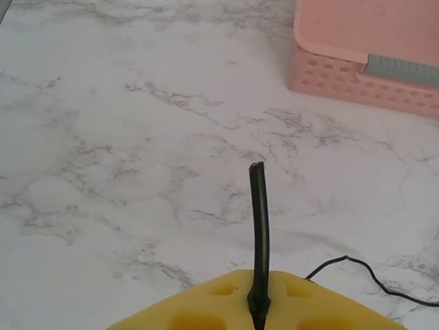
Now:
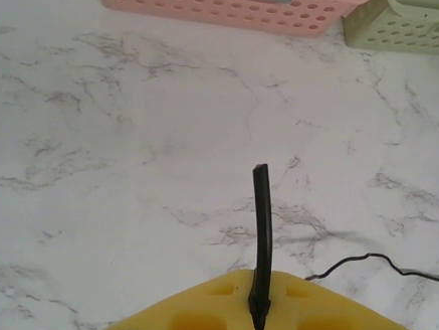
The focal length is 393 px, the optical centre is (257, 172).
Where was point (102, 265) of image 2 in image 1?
hidden
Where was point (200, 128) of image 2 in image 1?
[360, 190]
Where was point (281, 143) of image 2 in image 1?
[431, 210]
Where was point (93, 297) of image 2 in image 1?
hidden
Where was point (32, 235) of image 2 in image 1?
[222, 262]
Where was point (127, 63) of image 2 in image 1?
[302, 133]
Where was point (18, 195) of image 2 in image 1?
[214, 228]
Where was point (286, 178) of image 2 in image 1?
[436, 242]
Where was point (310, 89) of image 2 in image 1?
out of view
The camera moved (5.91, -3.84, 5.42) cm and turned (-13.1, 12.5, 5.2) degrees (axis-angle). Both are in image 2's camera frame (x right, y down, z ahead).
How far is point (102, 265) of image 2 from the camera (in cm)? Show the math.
Match in image 1: hidden, so can't triangulate
Depth by eye ≈ 28.1 cm
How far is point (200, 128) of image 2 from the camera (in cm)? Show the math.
Match in image 1: (360, 190)
Lens distortion: small
With the camera's turn undone = (360, 190) rotated by (13.1, -12.5, -5.2) degrees = (270, 94)
Parallax in x = 270 − 200 = 70 px
Pixels from centre = 270 − 257 = 13 px
Depth = (focal length × move right − pixels from centre × move ahead) ÷ parallax = (393 × 5.91 − 13 × 5.42) ÷ 70 = (2322.63 − 70.46) ÷ 70 = 2252.17 ÷ 70 = 32.2 cm
